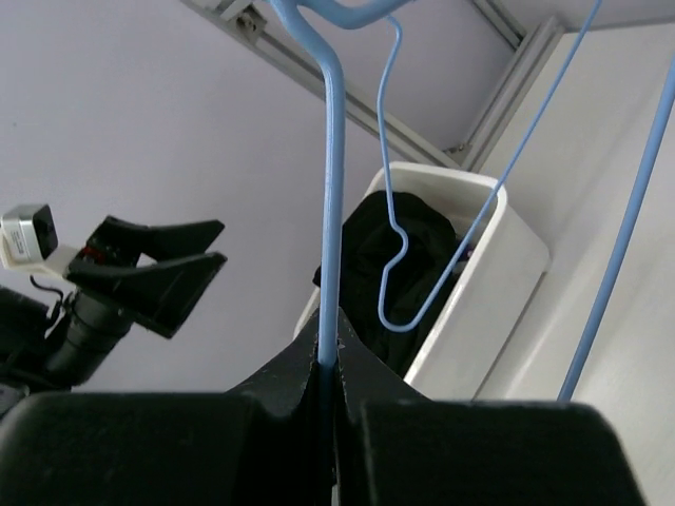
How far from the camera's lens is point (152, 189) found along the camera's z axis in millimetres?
654

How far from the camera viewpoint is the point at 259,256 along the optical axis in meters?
0.762

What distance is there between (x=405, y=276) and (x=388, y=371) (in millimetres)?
439

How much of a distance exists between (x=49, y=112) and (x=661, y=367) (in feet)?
2.685

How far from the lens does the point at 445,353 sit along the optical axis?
1.578 ft

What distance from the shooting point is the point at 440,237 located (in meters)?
0.493

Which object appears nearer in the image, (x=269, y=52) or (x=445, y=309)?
(x=445, y=309)

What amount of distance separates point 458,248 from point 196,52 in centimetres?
46.8

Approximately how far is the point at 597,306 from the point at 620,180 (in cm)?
17.2

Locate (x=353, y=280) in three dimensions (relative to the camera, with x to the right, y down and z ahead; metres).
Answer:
(0.022, 0.033, 0.566)

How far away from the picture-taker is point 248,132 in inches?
26.39

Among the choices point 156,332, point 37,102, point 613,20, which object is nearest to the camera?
point 156,332

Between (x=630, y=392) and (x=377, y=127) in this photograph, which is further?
(x=377, y=127)

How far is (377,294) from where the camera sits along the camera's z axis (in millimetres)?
550

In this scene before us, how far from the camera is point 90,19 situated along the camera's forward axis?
551 millimetres

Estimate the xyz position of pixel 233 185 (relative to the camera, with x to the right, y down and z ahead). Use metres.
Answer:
(-0.175, -0.120, 0.695)

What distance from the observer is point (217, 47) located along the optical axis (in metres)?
0.608
